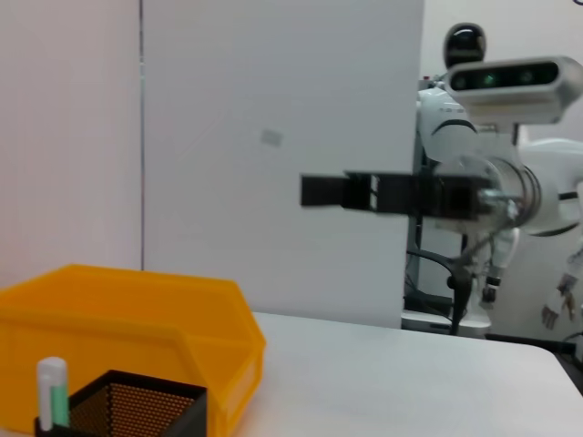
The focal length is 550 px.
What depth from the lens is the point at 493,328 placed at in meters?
2.85

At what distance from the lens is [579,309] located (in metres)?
2.73

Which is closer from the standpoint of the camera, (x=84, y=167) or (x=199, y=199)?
(x=84, y=167)

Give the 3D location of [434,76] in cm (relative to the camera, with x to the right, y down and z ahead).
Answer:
(67.2, -65.2, 250.9)

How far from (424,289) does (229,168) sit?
1.94 m

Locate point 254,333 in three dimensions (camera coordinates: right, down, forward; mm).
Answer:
(-30, 111, 546)

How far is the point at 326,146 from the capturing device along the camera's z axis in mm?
790

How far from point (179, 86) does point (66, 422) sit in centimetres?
58.7

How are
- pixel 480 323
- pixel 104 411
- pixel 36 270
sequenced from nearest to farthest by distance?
pixel 104 411 → pixel 36 270 → pixel 480 323

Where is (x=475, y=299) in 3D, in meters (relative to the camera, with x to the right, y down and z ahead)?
(0.830, 0.345, 2.431)

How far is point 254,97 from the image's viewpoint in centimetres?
79.6

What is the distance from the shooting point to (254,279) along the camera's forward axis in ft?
2.76

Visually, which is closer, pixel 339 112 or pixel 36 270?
pixel 36 270

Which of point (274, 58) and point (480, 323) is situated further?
point (480, 323)

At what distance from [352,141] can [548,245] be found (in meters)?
2.25

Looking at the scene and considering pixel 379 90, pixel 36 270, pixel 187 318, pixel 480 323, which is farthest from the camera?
pixel 480 323

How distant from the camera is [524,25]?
2458 mm

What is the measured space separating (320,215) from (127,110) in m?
0.31

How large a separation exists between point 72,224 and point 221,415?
37.3 cm

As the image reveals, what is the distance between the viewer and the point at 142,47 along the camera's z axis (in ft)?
2.65

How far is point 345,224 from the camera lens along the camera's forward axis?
31.62 inches

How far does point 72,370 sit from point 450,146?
1.98 metres

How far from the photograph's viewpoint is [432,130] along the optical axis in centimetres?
221.7
